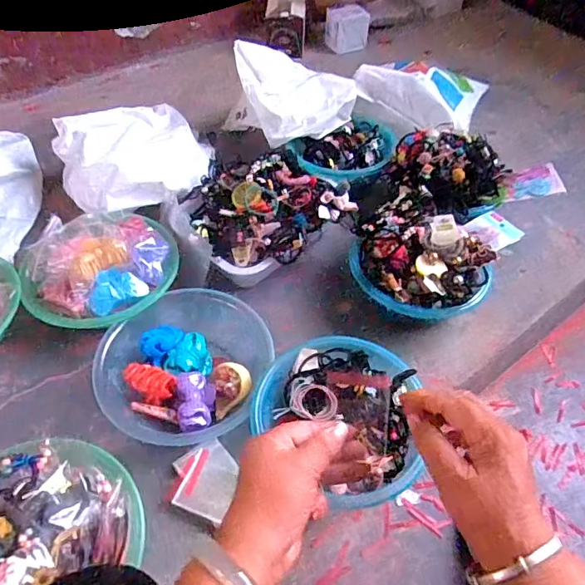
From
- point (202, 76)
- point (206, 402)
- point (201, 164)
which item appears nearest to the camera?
point (206, 402)

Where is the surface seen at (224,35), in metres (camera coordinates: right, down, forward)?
(-0.187, -0.711, 1.335)

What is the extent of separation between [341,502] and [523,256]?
1.973ft

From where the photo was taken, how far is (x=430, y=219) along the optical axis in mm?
779

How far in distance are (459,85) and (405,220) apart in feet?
1.83

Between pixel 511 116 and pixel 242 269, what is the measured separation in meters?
0.96

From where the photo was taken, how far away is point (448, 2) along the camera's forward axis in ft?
5.42

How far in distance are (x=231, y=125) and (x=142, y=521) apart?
838 mm

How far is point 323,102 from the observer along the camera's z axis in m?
1.02

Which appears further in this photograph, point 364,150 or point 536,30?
point 536,30

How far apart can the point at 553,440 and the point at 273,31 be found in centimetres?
122.8

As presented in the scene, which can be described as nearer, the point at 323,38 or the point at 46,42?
the point at 46,42

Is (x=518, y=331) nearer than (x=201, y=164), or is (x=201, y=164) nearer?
(x=518, y=331)

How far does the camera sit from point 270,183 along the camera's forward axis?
2.677ft

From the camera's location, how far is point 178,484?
619 millimetres

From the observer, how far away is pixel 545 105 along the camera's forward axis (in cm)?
130.3

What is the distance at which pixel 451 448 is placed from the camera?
326 mm

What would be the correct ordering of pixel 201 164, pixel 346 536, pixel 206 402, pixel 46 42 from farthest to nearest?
pixel 46 42, pixel 201 164, pixel 346 536, pixel 206 402

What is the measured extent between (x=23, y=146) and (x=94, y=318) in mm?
500

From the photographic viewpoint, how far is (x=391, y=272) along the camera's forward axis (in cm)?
76.0

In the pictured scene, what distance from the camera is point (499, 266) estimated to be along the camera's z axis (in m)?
0.92

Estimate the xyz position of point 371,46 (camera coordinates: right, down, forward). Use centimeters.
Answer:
(24.6, -76.5, 149.9)

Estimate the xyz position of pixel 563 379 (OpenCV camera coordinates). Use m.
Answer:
(0.550, 0.176, 0.979)
